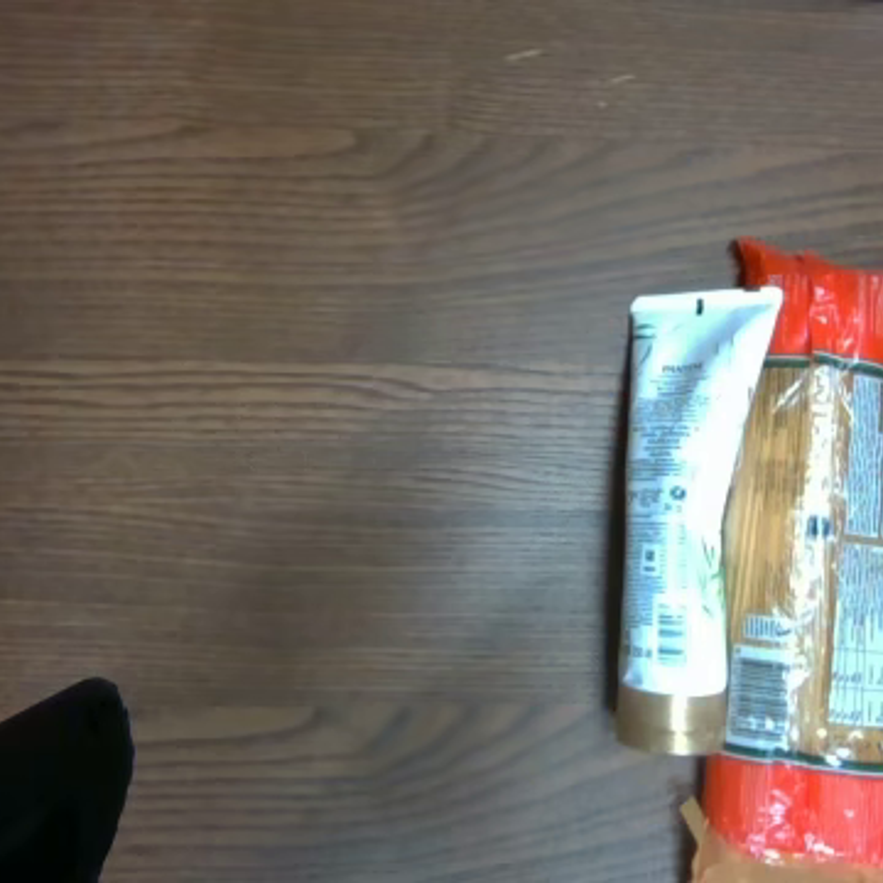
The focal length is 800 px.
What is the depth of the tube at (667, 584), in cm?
36.3
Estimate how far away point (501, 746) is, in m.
0.38
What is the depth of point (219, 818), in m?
0.36
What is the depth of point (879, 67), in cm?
43.5
